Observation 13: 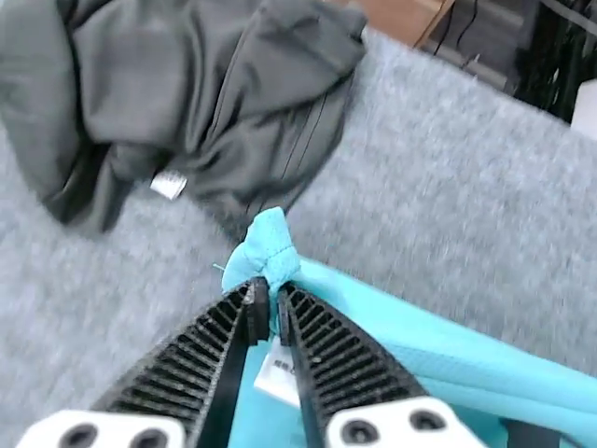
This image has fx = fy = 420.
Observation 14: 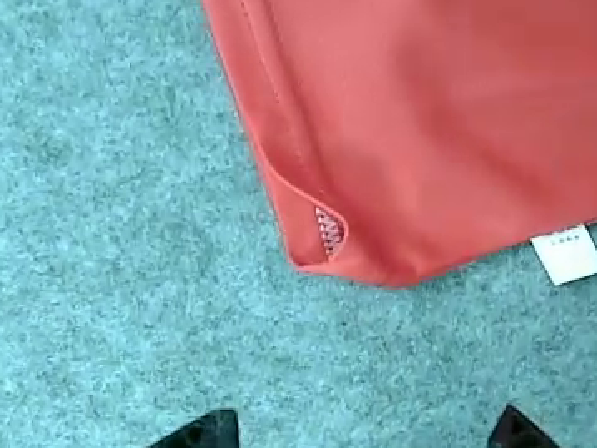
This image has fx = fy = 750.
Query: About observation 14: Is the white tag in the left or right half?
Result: right
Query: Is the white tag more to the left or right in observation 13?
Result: left
